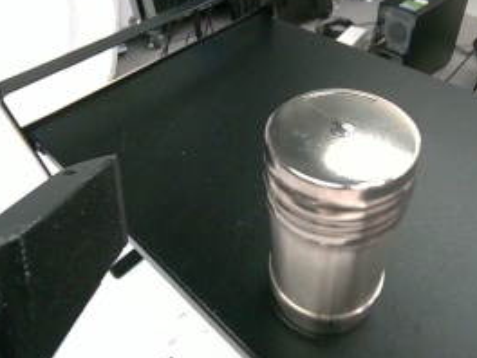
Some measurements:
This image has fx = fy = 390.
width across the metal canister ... 4 centimeters
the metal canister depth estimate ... 10 centimeters
